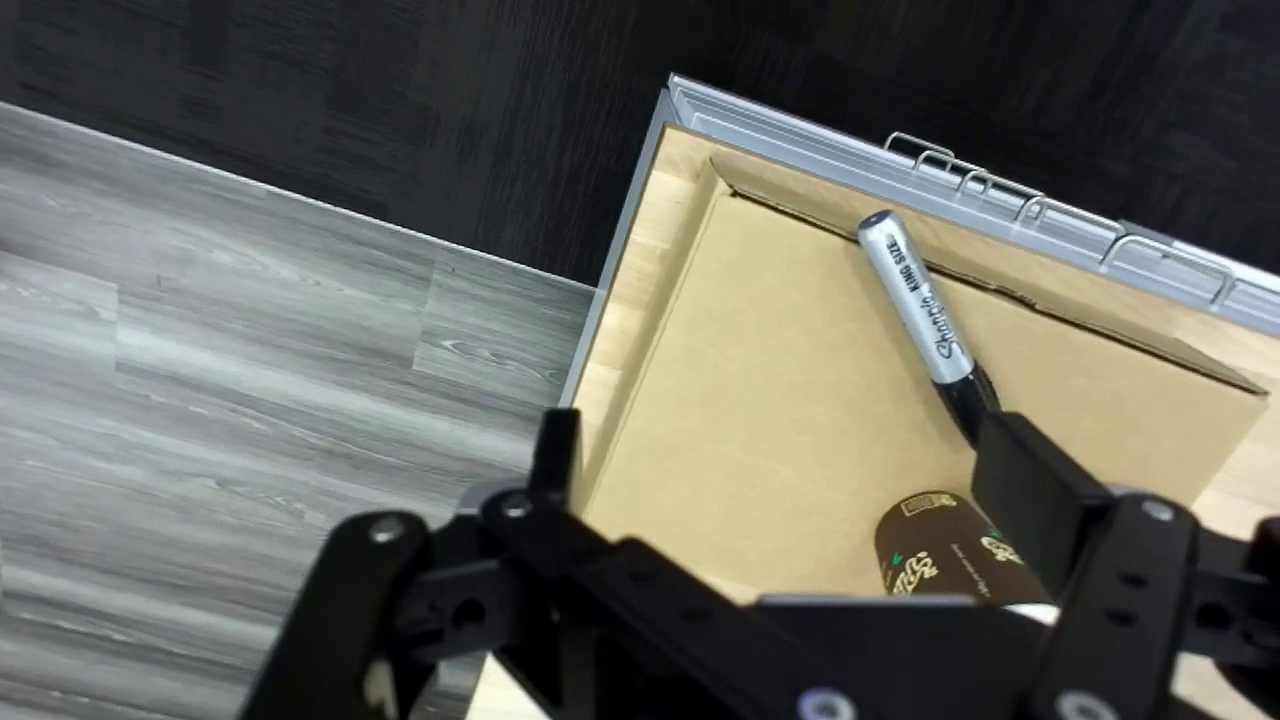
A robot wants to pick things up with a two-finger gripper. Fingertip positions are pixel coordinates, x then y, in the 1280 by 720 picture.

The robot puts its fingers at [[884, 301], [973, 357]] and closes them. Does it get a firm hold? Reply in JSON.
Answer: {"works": false, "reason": "too_narrow"}

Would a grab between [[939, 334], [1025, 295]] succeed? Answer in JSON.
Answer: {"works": false, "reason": "finger_hits_object"}

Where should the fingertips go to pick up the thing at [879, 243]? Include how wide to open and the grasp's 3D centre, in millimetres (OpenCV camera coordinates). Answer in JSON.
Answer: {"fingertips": [[886, 344], [965, 298]], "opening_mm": 43, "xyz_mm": [140, -20, 364]}

